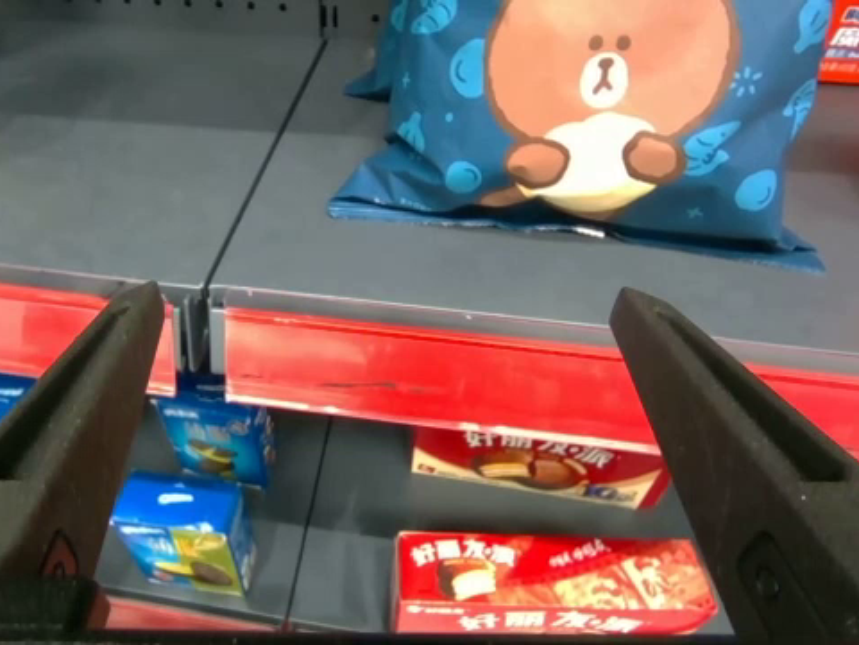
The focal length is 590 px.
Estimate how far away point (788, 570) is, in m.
0.07
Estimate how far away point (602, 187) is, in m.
0.23
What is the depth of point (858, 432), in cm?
22.4
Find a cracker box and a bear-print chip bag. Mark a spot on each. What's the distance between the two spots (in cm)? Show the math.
Cracker box: at (179, 520), depth ≈ 48.6 cm
Bear-print chip bag: at (596, 117), depth ≈ 22.0 cm
Offset in the image plane ≈ 33.7 cm
Depth offset = 48.6 − 22.0 = 26.6 cm
Distance = √(offset in the image plane² + depth offset²) = √(33.7² + 26.6²) = 42.9 cm
